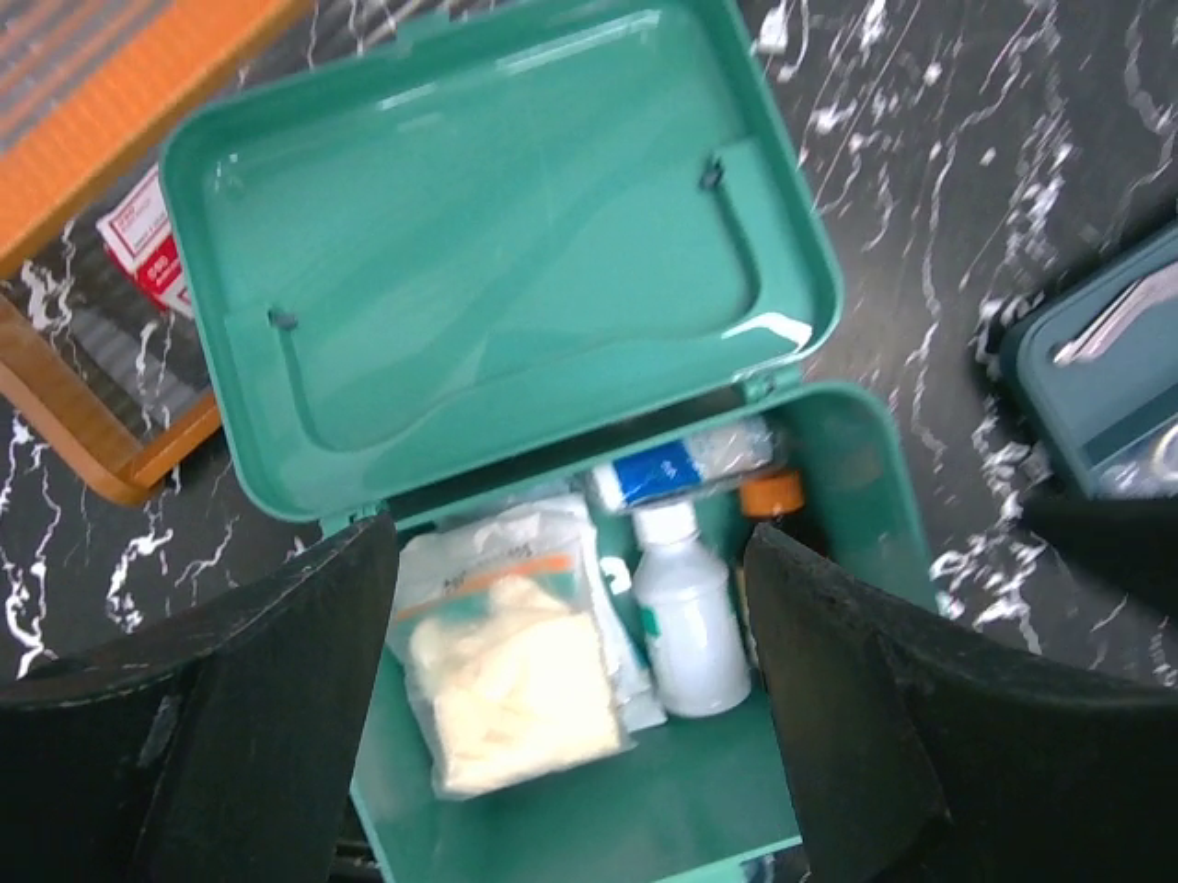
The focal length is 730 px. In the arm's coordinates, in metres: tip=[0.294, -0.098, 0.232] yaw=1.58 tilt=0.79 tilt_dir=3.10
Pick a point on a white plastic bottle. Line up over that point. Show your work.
White plastic bottle: pixel (681, 580)
Spot straight below the gripper: (557, 480)
Offset right in the picture ≈ 0.058 m
Offset up in the picture ≈ -0.056 m
Picture right, in the arm's axes = (cos(yaw), sin(yaw)) = (cos(1.58), sin(1.58)) = (-0.009, 1.000)
Picture up, in the arm's axes = (-sin(yaw), cos(yaw)) = (-1.000, -0.009)
Move = offset right × picture right + offset up × picture up = 0.058 × (-0.009, 1.000) + (-0.056) × (-1.000, -0.009) = (0.055, 0.059) m
Target = tip + move = (0.294, -0.098) + (0.055, 0.059) = (0.349, -0.039) m
Length of the move = √(0.055² + 0.059²) = 0.081 m
Lined up before the move (within 0.02 m)? 0.081 ≥ 0.02, so no
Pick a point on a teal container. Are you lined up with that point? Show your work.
Teal container: pixel (501, 252)
Spot straight below the gripper: (557, 480)
Offset right in the picture ≈ -0.020 m
Offset up in the picture ≈ 0.081 m
Picture right, in the arm's axes = (cos(yaw), sin(yaw)) = (cos(1.58), sin(1.58)) = (-0.009, 1.000)
Picture up, in the arm's axes = (-sin(yaw), cos(yaw)) = (-1.000, -0.009)
Move = offset right × picture right + offset up × picture up = -0.020 × (-0.009, 1.000) + 0.081 × (-1.000, -0.009) = (-0.081, -0.021) m
Target = tip + move = (0.294, -0.098) + (-0.081, -0.021) = (0.213, -0.119) m
Length of the move = √((-0.081)² + (-0.021)²) = 0.084 m
Lined up (within 0.02 m)? 0.084 ≥ 0.02, so no
